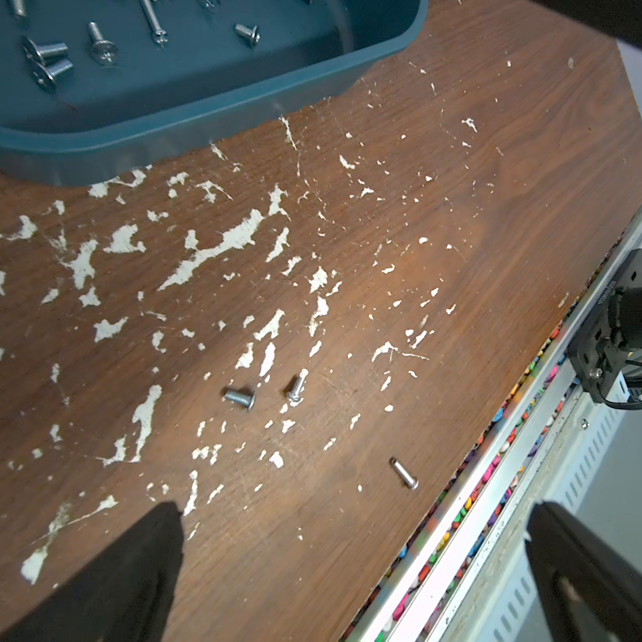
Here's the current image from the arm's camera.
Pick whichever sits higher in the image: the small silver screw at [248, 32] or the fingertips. the small silver screw at [248, 32]
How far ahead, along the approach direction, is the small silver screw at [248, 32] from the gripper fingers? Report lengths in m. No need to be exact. 0.19 m
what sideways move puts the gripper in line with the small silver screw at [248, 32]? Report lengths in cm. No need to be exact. left by 6 cm
